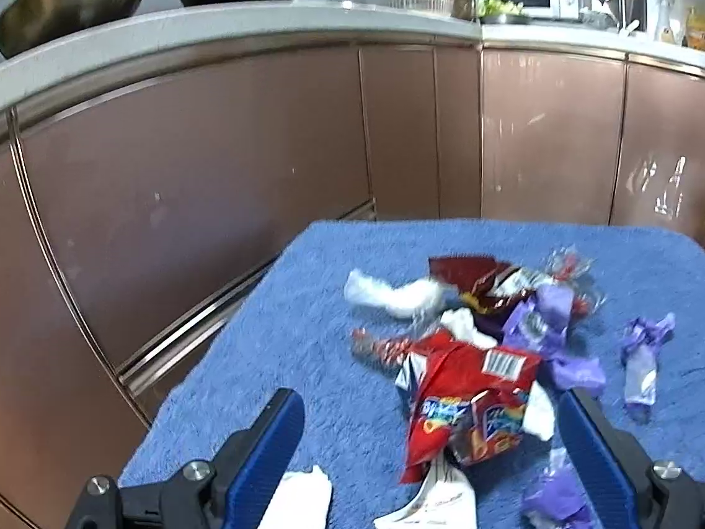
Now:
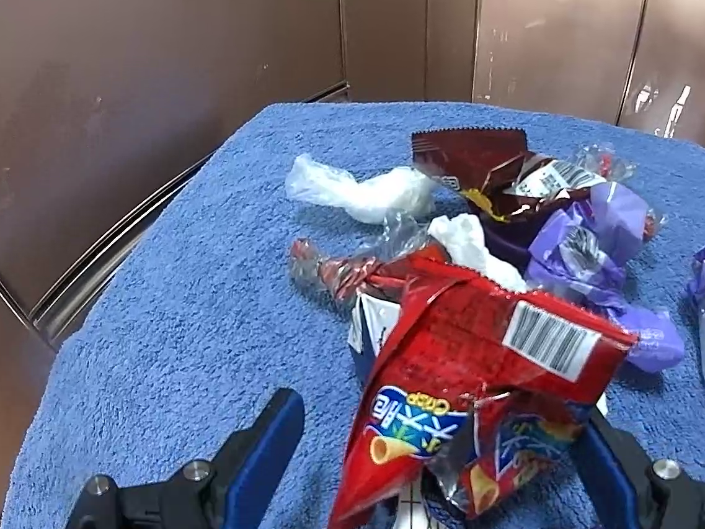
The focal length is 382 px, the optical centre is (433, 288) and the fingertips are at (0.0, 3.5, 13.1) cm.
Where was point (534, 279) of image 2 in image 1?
[506, 345]
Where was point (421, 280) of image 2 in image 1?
[437, 348]
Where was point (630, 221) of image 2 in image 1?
[561, 305]
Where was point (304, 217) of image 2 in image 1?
[356, 313]
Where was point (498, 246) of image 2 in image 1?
[485, 327]
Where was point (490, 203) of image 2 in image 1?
[478, 301]
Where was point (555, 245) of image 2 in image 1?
[516, 324]
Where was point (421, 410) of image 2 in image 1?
[447, 404]
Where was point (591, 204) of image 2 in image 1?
[538, 297]
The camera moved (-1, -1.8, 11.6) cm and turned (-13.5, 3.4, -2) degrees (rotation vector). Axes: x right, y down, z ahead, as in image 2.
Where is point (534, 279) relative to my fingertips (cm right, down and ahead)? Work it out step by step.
In image 1: (506, 345)
Lens distortion: small
Corrected for the turn = (506, 345) rotated by (13.5, -3.4, 2) degrees = (482, 256)
Shift in x = 482 - 534 = -52 px
Pixels from centre = 482 - 433 = 49 px
Depth = (focal length * move right - pixels from centre * move ahead) / shift = (382 * (-1) - 49 * 11.6) / (-52) = (-382 - 568.4) / (-52) = -950.4 / (-52) = 18.3 cm
Right of the camera ~ 5.0 cm
Down from the camera ~ -0.4 cm
From the fingertips = (right, down, depth) - fingertips = (5.0, -0.4, 18.3) - (0.0, 3.5, 13.1) = (5.0, -3.9, 5.2) cm
Would the fingertips close on that exact spot? no
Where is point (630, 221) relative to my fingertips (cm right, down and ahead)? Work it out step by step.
In image 1: (561, 305)
Lens distortion: too large to triangulate
Depth ~ 14.8 cm
Right of the camera ~ 8.6 cm
Down from the camera ~ -2.9 cm
From the fingertips = (right, down, depth) - fingertips = (8.6, -2.9, 14.8) - (0.0, 3.5, 13.1) = (8.6, -6.4, 1.7) cm
Would the fingertips close on that exact spot? no
